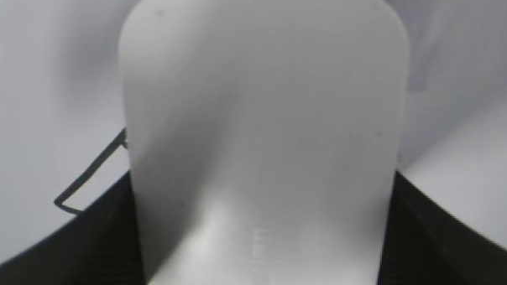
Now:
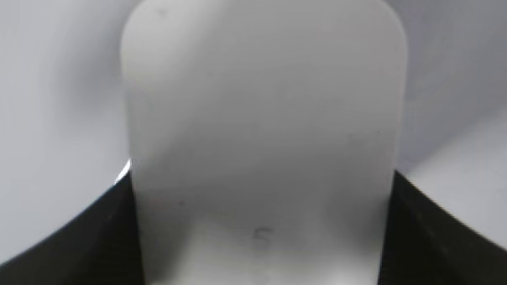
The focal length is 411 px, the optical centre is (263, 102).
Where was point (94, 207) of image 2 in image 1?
on the gripper
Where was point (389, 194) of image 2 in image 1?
on the gripper
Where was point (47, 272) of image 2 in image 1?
on the gripper
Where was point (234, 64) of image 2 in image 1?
out of view
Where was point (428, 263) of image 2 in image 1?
on the gripper
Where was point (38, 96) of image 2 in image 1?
out of view
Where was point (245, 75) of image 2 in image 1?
out of view
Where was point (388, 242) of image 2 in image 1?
on the gripper
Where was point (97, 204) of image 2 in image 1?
on the gripper
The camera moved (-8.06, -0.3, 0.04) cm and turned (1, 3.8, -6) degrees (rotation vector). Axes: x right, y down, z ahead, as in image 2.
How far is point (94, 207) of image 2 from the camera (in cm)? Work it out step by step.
Match in image 1: it moves with the camera, so can't triangulate
Depth by eye ≈ 9.2 cm
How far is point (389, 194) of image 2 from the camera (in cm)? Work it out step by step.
Match in image 1: it moves with the camera, so can't triangulate
Depth by eye ≈ 9.7 cm
